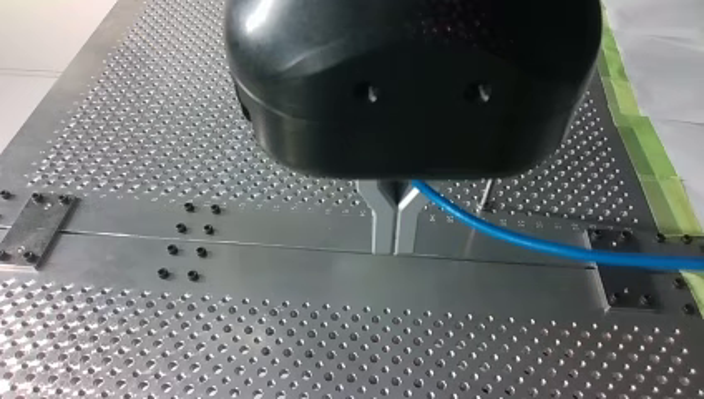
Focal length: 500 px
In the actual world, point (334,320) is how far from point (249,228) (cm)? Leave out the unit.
14.7
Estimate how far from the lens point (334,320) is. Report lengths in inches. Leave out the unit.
19.3
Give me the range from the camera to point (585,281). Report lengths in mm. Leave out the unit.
523
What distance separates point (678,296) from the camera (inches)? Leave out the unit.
20.2
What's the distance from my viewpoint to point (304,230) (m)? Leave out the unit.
0.558
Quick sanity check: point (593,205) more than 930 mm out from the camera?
no
